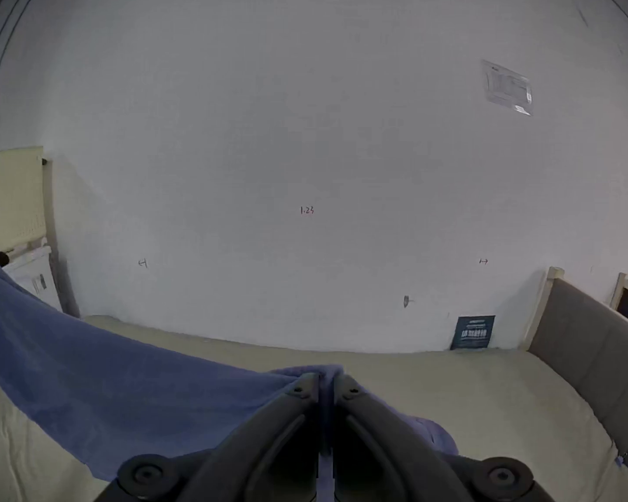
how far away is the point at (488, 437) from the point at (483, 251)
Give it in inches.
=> 23.1 inches.
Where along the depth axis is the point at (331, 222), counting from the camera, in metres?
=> 0.738 metres.
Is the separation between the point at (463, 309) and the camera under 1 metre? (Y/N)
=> Y.
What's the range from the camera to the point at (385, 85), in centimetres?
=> 62.3 centimetres.
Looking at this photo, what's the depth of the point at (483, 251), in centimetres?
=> 71.9 centimetres.
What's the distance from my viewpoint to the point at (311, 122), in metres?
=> 0.671 metres.
